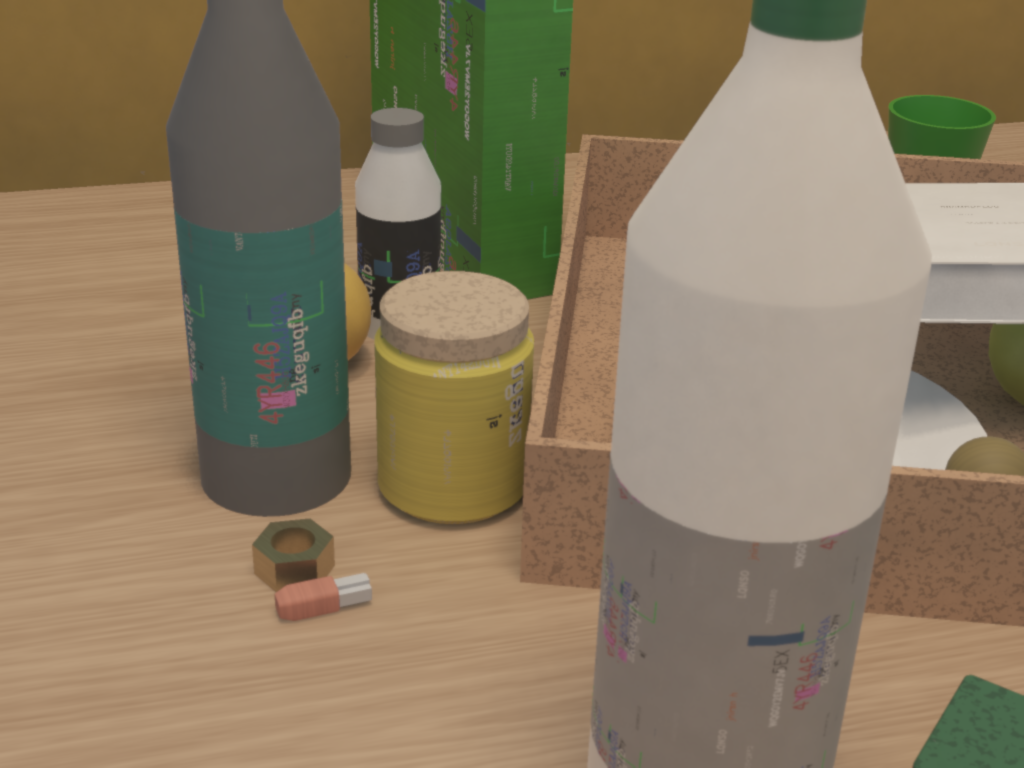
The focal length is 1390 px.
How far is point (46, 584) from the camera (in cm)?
62.8
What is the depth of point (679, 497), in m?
0.411
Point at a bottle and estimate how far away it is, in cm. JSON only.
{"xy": [396, 207], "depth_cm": 79.3}
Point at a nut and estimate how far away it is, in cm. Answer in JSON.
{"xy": [292, 553], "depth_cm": 64.9}
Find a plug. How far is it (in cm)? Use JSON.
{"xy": [321, 596], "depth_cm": 60.8}
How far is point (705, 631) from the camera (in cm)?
42.8
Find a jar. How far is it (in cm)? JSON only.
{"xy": [453, 395], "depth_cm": 63.4}
